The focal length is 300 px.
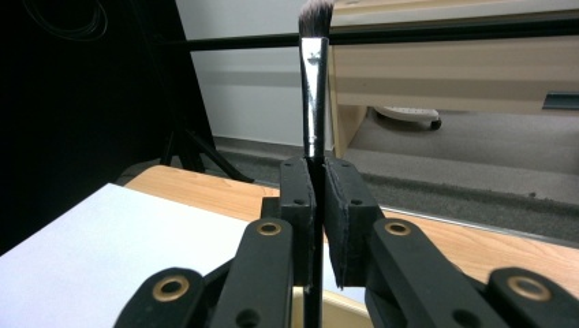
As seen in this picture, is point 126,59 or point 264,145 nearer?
point 126,59

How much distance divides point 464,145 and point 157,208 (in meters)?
1.597

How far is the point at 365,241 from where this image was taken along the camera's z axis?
7.6cm

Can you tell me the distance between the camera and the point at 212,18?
132.4 centimetres

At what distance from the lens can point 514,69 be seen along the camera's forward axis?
1054mm

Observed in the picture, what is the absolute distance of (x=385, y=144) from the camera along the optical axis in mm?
1677

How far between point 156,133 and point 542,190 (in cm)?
173.1

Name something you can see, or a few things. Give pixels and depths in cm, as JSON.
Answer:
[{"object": "brush", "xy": [314, 75], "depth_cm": 8.7}]

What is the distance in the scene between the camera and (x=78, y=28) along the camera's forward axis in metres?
1.089

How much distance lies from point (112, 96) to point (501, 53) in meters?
1.500

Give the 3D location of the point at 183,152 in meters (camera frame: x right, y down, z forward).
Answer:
(-0.548, -0.066, 1.554)

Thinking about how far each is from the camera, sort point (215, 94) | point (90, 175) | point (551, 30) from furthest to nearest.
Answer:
point (215, 94) > point (90, 175) > point (551, 30)

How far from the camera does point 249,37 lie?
1.055 m

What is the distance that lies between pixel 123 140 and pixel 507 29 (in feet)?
4.603

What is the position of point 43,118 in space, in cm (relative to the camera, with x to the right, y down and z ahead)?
(-85.6, -16.3, 102.7)

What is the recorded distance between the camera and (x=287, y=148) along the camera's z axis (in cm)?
166.8

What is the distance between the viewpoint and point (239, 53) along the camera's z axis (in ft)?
4.772

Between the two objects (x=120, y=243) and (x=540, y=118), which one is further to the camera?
(x=540, y=118)
